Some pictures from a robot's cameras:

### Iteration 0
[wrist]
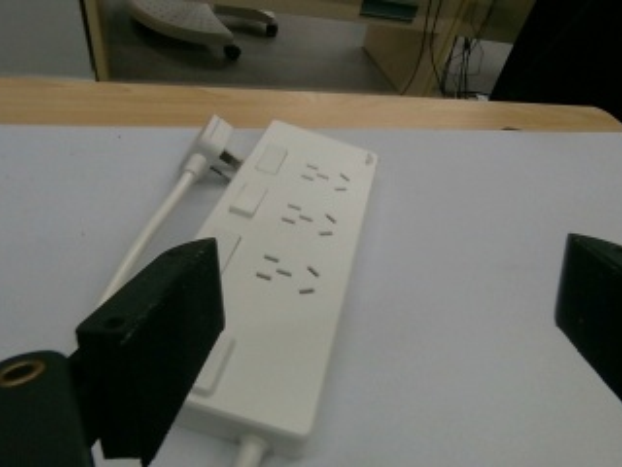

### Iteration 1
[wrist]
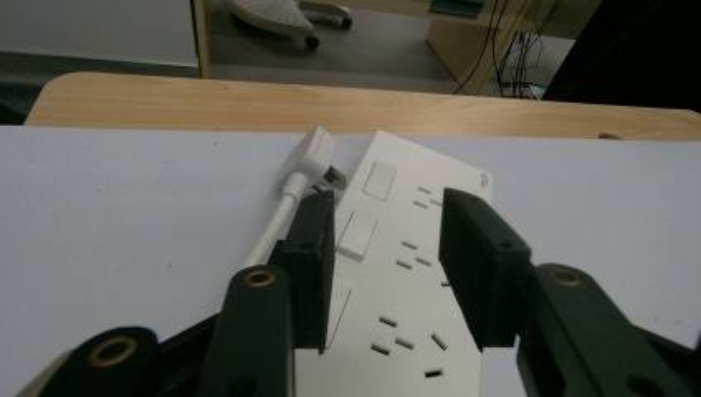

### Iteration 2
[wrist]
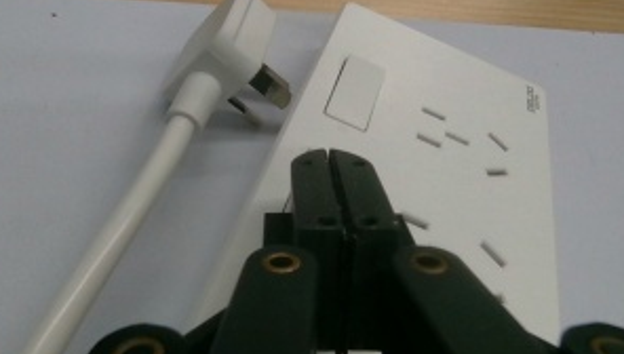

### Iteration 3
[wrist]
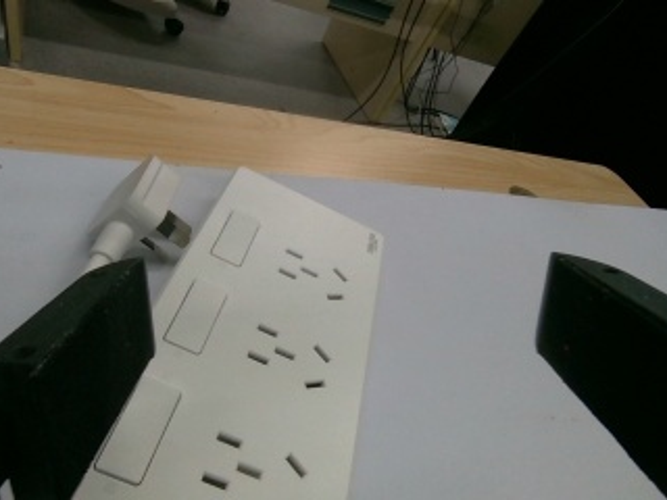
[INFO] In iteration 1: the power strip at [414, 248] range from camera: 18.4 cm
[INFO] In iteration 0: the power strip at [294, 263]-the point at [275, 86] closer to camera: the power strip at [294, 263]
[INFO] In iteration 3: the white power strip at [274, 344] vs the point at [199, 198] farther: the point at [199, 198]
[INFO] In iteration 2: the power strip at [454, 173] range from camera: 14.0 cm
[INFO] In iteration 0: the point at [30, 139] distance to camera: 29.0 cm
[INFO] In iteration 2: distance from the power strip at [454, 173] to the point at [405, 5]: 17.4 cm
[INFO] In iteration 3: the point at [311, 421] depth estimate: 15.7 cm
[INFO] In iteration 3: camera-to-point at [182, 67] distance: 148.1 cm
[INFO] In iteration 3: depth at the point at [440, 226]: 32.2 cm
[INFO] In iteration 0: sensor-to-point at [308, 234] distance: 24.7 cm
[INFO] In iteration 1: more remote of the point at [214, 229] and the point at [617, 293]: the point at [617, 293]
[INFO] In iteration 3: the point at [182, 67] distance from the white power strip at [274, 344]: 154.2 cm
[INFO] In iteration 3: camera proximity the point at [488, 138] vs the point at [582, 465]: the point at [582, 465]
